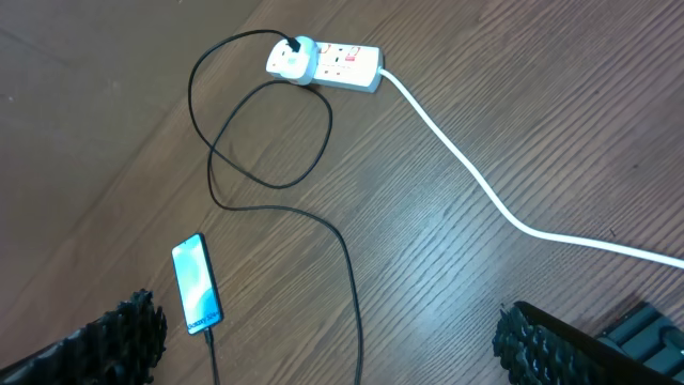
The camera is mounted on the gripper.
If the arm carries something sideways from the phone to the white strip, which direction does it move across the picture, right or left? right
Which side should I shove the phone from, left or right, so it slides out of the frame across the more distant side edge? left
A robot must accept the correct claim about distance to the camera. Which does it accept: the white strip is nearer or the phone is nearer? the white strip is nearer
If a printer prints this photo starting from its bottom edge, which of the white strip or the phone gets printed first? the phone
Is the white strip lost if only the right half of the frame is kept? no
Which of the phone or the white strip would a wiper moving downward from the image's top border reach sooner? the white strip
